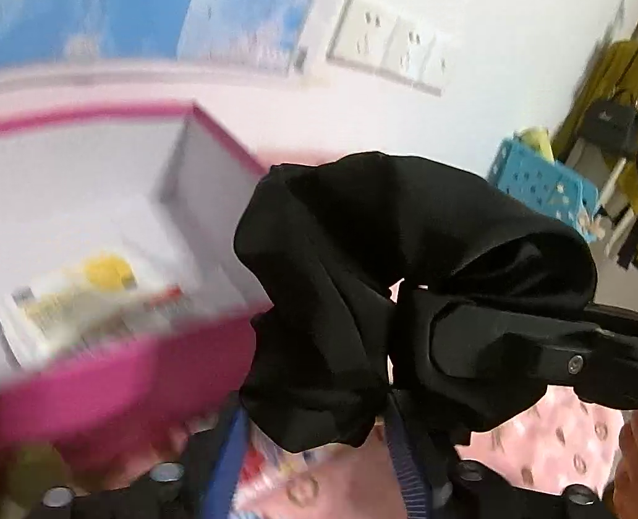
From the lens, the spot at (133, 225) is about 32.3 centimetres away.
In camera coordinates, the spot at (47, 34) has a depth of 21.3 centimetres.
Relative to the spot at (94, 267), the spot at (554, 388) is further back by 7.4 centimetres.
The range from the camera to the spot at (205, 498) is 6.3 centimetres.
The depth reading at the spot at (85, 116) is 25.9 centimetres.
